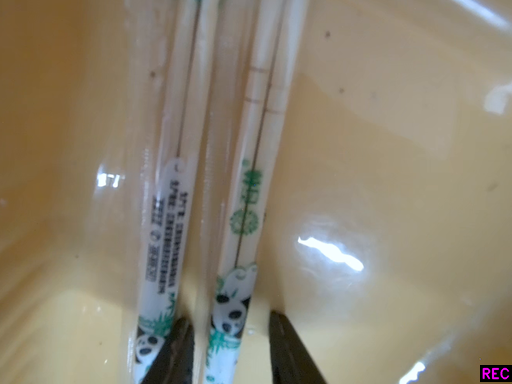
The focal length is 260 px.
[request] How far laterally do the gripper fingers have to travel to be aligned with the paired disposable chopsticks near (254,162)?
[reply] 0.005 meters to the right
